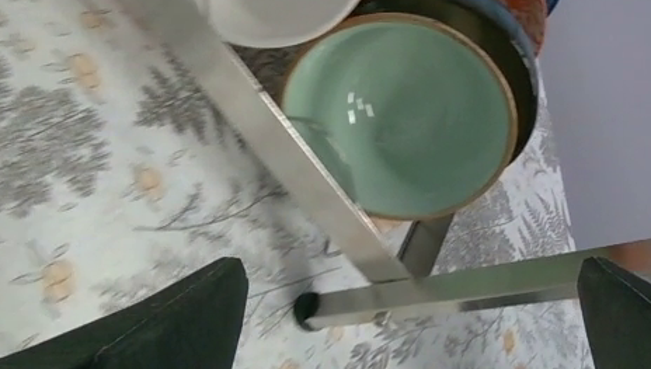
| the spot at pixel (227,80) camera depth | 0.273m. |
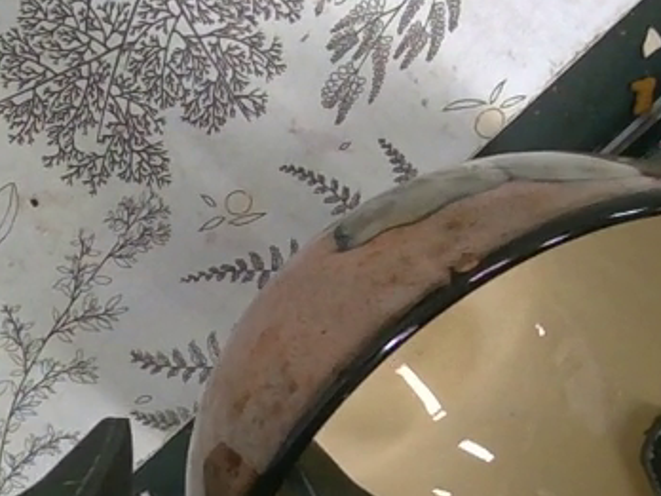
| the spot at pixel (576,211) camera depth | 0.116m. |
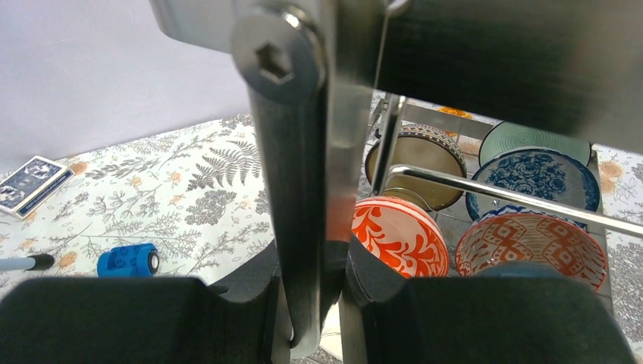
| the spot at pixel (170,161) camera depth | 0.506m. |
